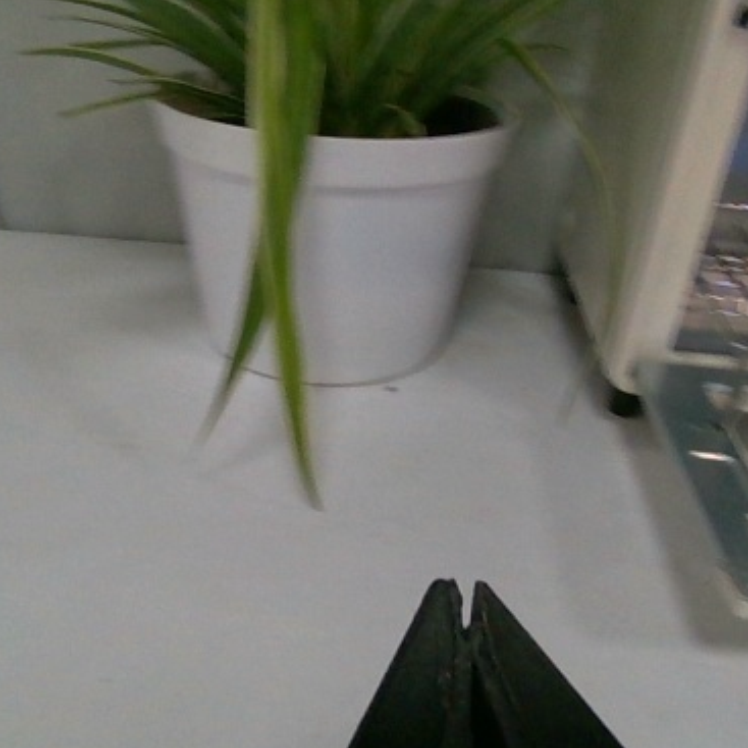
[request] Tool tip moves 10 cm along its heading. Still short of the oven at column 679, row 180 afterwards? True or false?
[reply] True
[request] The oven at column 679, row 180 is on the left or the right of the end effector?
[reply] right
